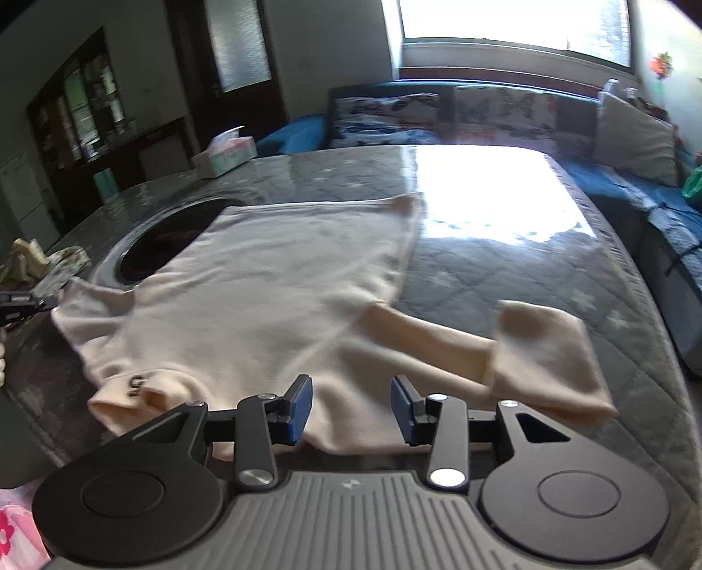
From the camera's point of view, is the point at (x=327, y=290) more than 10 cm away? Answer yes or no. Answer: Yes.
Do you think the point at (x=339, y=40) or the point at (x=284, y=144) is closer to the camera? Answer: point at (x=284, y=144)
Distance of the point at (x=411, y=411) from the lens (cm)? Digits only. Answer: 9.1
Given 30 cm, is the point at (x=479, y=183) nearer the camera than that? Answer yes or no. Answer: No.
400 cm — is the point at (x=126, y=156) closer than that to the camera? Answer yes or no. Answer: Yes.
Let me know the depth of the point at (x=361, y=205). [cm] Digits only. Answer: 38.5
What's the as-the-crow-flies distance from the point at (x=339, y=40) to the point at (x=411, y=411) (cm)? Digits only. Answer: 223.7
